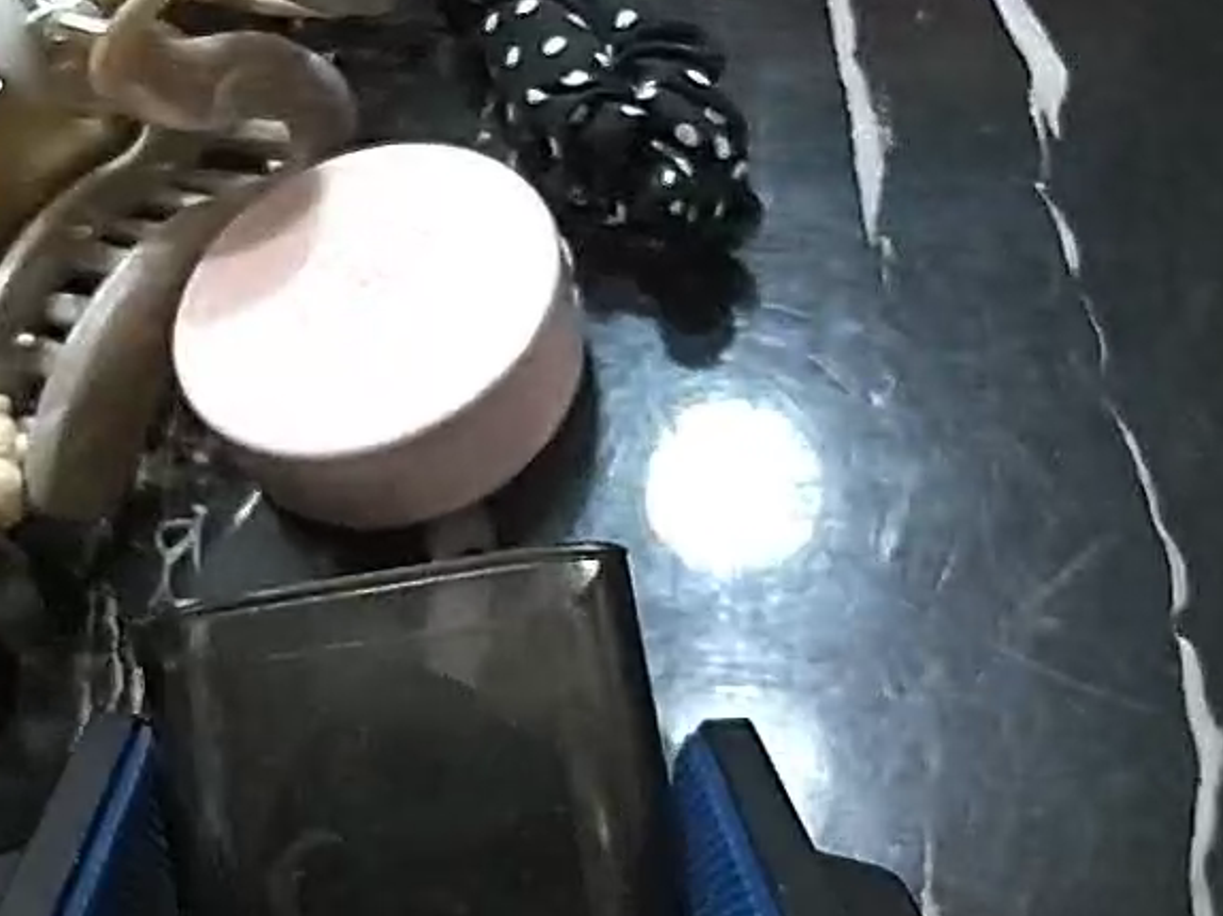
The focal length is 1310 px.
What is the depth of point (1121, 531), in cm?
13.4
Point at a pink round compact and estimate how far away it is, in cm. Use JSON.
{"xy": [384, 324], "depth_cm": 15.4}
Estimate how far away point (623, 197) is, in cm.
16.4
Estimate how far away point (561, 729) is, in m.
0.111
